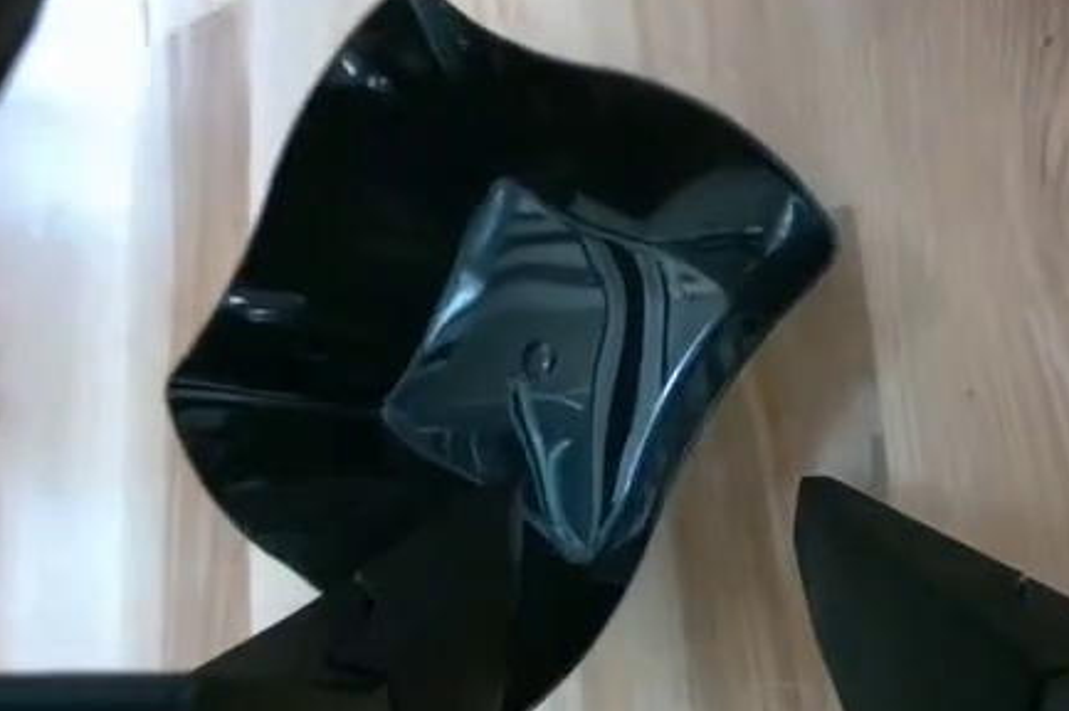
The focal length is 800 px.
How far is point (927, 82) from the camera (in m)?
0.118
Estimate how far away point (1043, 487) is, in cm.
10.6
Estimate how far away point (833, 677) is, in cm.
9.4
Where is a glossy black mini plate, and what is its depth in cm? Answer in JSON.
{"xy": [539, 250], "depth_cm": 11.9}
